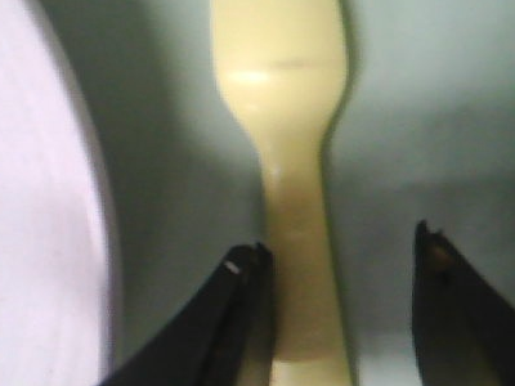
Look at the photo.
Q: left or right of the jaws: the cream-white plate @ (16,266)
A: I'm going with left.
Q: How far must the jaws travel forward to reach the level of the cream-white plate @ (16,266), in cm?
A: The cream-white plate @ (16,266) is 2.1 cm ahead.
